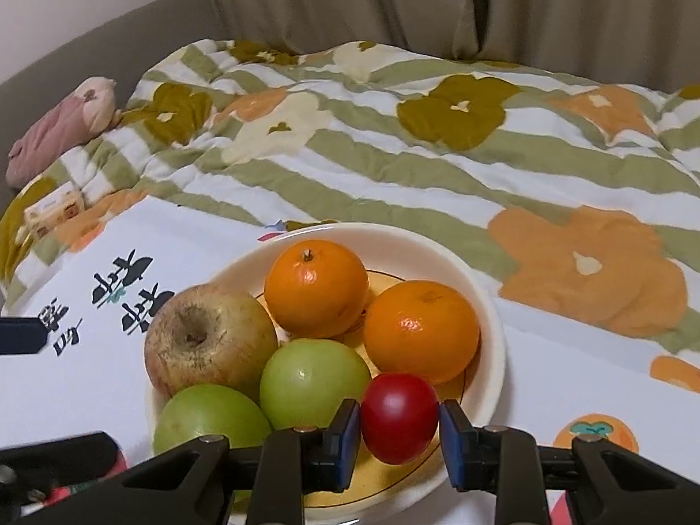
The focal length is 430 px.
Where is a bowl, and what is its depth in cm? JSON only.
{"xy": [394, 256], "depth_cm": 27.5}
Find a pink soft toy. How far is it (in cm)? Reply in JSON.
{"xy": [83, 116], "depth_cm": 82.2}
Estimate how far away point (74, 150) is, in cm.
83.8
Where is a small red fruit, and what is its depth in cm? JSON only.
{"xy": [397, 404], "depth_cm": 13.5}
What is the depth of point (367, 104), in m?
0.881
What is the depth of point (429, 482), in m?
0.167
